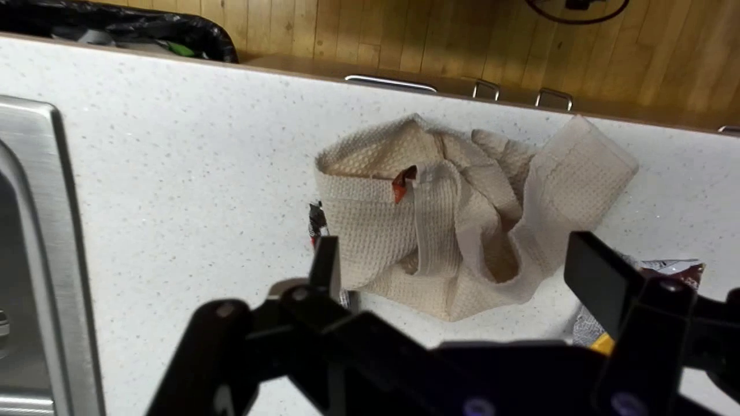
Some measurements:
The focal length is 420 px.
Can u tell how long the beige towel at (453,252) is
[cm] 22.8
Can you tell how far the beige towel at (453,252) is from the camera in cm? 35.5
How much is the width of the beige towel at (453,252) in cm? 16.1
